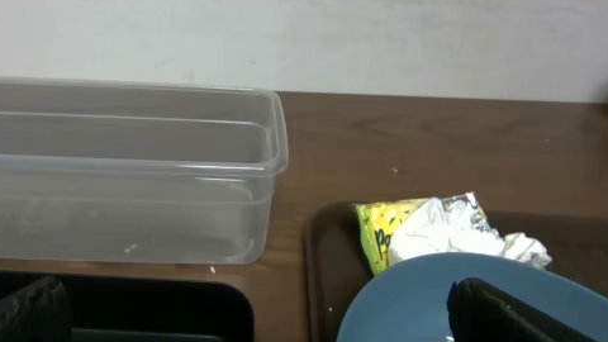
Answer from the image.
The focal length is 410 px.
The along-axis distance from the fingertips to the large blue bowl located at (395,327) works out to 113 mm.
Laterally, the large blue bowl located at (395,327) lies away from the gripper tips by 86 mm to the right.
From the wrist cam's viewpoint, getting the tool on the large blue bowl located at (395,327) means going down.
